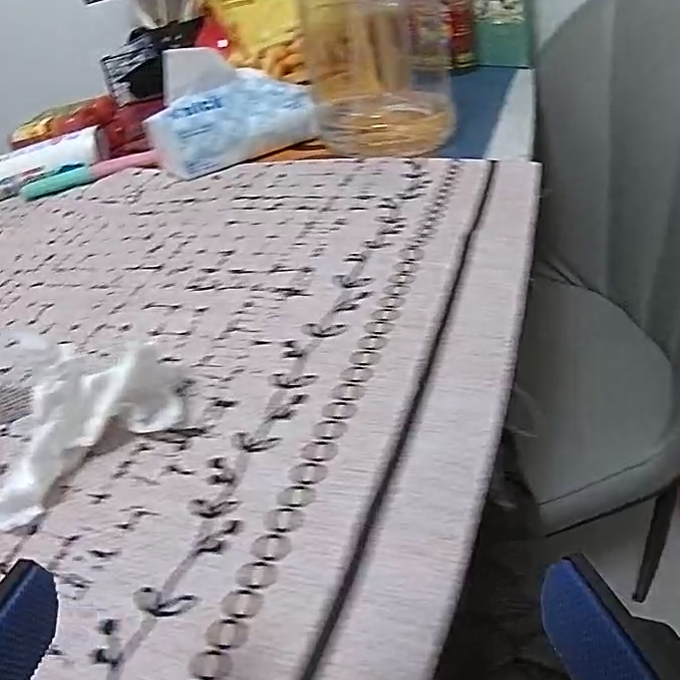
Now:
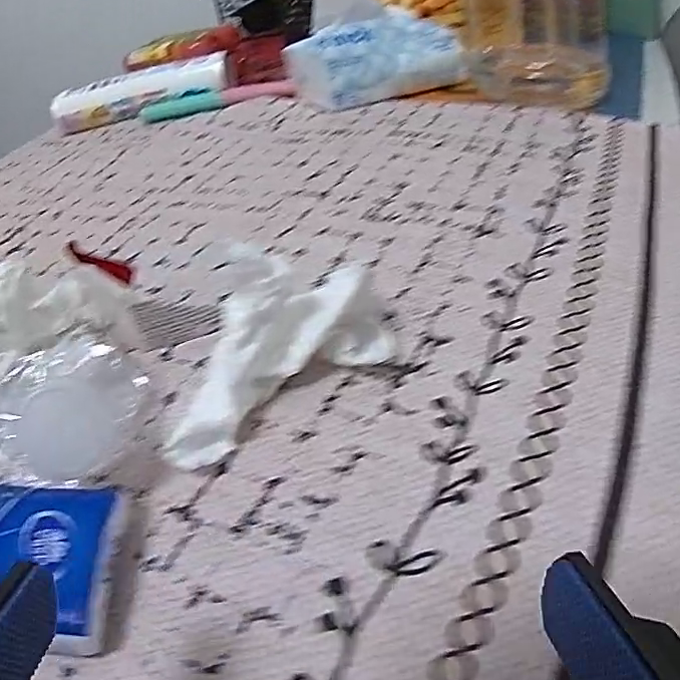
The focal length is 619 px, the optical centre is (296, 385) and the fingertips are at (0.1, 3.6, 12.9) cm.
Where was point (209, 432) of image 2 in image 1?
[19, 499]
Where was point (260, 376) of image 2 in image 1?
[63, 448]
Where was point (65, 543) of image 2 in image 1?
out of view
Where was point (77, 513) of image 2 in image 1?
out of view
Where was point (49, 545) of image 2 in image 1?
out of view
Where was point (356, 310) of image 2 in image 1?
[143, 384]
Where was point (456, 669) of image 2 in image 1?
out of view
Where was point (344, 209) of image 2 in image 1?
[173, 281]
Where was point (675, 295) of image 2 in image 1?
[471, 336]
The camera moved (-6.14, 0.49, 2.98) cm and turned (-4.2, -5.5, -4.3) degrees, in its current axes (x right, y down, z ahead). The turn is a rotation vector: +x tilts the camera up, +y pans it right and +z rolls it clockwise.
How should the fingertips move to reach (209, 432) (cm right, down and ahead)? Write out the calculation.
Match in image 1: (19, 499)
Lens distortion: too large to triangulate
Depth ≈ 21.4 cm
Right of the camera = (x − centre x) × depth ÷ focal length = (209 − 296) × 21.4 ÷ 619 = -3.0 cm
Down from the camera = (y − centre y) × depth ÷ focal length = (432 − 385) × 21.4 ÷ 619 = 1.6 cm
From the fingertips = (right, down, depth) − fingertips = (-3.0, 1.6, 21.4) − (0.1, 3.6, 12.9) = (-3.1, -2.0, 8.5) cm
Would closing now pinch that exact spot? no
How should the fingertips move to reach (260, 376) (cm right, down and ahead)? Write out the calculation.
Match in image 1: (63, 448)
Lens distortion: too large to triangulate
Depth ≈ 22.4 cm
Right of the camera = (x − centre x) × depth ÷ focal length = (260 − 296) × 22.4 ÷ 619 = -1.3 cm
Down from the camera = (y − centre y) × depth ÷ focal length = (376 − 385) × 22.4 ÷ 619 = -0.3 cm
From the fingertips = (right, down, depth) − fingertips = (-1.3, -0.3, 22.4) − (0.1, 3.6, 12.9) = (-1.4, -3.9, 9.5) cm
Would closing now pinch that exact spot? no
